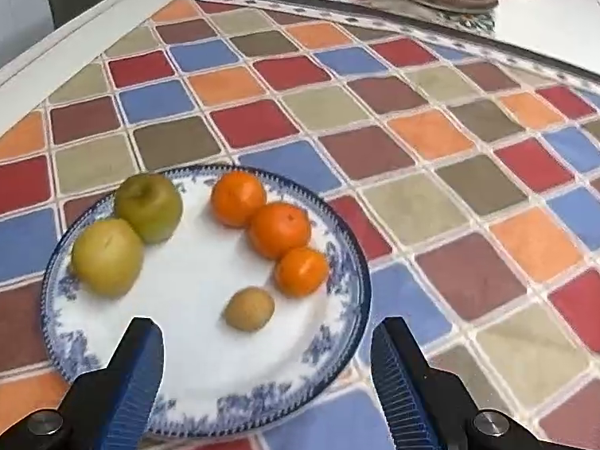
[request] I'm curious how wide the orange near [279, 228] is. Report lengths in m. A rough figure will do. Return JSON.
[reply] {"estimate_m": 0.04}
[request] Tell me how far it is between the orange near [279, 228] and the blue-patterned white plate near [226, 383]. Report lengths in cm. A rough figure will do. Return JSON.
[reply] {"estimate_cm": 11}
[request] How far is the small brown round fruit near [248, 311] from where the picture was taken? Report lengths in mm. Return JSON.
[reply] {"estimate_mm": 288}
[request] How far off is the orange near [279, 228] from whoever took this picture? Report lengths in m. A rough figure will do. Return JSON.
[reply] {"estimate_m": 0.32}
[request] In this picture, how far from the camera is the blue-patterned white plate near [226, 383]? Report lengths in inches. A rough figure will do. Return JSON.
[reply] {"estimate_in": 11}
